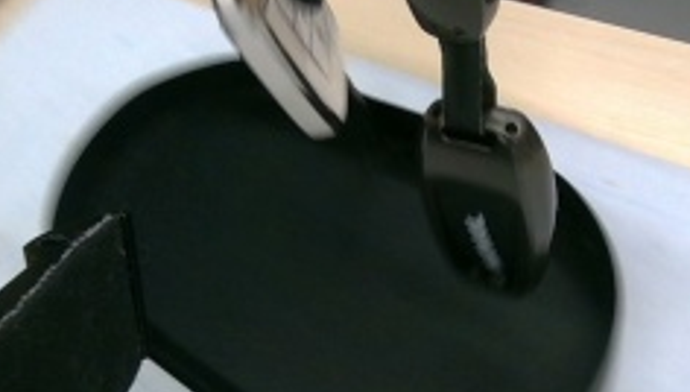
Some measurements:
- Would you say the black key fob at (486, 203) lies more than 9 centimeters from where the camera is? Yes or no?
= yes
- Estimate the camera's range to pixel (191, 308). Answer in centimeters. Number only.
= 31.1
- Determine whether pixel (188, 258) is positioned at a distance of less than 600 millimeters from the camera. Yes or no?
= yes
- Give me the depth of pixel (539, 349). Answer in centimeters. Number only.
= 24.5
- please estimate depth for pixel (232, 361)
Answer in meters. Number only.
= 0.288
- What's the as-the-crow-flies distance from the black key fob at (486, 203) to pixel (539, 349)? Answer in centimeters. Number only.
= 9.7
